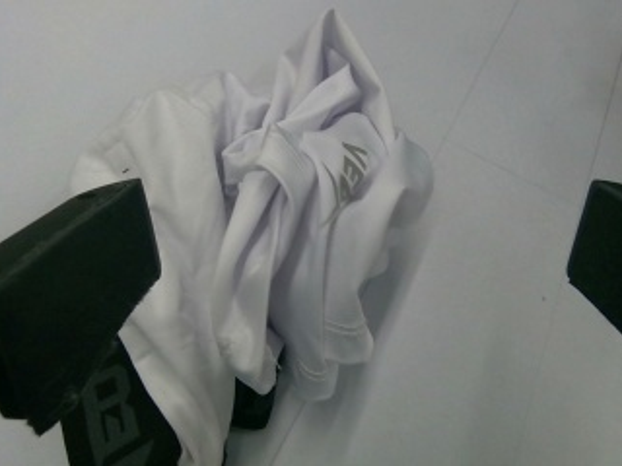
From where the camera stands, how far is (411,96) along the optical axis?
0.915ft

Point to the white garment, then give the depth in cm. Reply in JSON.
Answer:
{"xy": [300, 214], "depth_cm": 13.8}

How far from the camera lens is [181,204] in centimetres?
15.4

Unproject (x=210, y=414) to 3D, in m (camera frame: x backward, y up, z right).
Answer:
(-0.137, -0.058, -0.032)

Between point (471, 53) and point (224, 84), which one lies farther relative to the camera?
point (471, 53)

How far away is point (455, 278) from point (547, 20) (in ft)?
0.849

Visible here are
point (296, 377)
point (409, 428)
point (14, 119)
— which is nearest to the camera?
point (296, 377)

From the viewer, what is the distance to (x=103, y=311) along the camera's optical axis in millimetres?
73

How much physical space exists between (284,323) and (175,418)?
45 mm

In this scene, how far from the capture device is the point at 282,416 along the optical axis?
0.180m

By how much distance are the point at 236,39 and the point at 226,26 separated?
1.5 cm

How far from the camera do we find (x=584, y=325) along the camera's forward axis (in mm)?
212

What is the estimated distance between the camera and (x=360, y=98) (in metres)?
0.186

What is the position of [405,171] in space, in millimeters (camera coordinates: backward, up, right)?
(-151, 22, 34)

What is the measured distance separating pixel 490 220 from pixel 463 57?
0.453 feet

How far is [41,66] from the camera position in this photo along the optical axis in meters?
0.262

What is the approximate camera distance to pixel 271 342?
158 mm

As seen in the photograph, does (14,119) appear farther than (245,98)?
Yes
